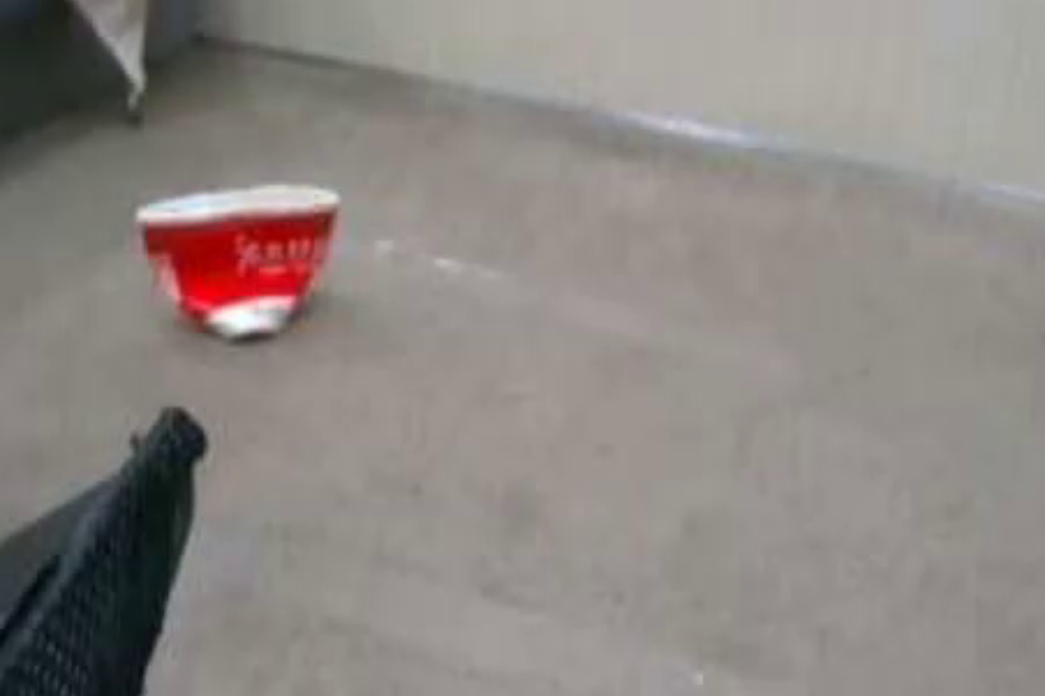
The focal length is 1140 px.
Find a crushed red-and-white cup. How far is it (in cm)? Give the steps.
Pixel: (241, 253)
Endpoints: (154, 272), (327, 255)
Size in the image = √((327 - 154)² + (272 - 255)²) = 174 px
True size ≈ 13.6 cm
Depth = focal length · true size / size in the image = 1140 · 13.6 / 174 = 89.1 cm
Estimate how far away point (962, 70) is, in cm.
129.2
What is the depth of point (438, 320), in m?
0.977
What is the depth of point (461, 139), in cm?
130.6
